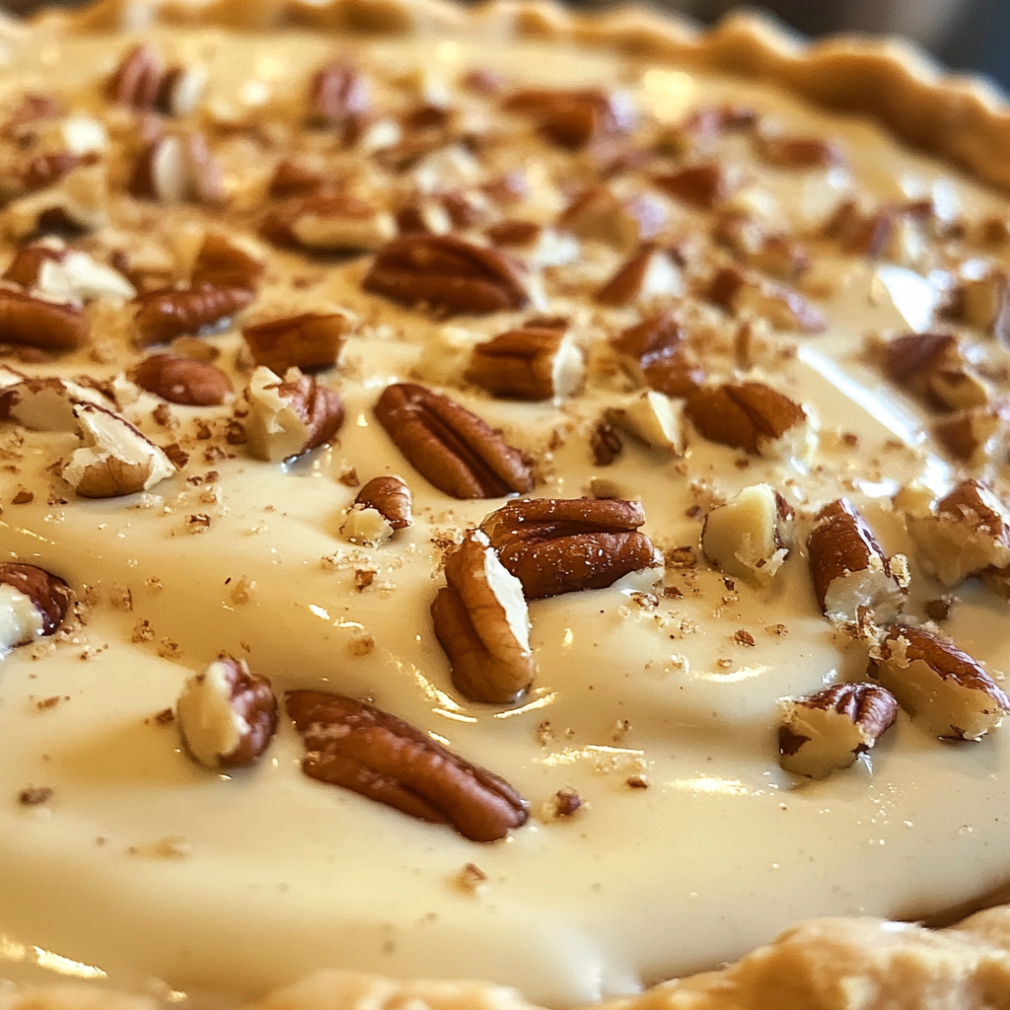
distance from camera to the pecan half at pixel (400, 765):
17.9cm
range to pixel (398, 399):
22.1cm
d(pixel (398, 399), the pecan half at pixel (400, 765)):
6.1cm
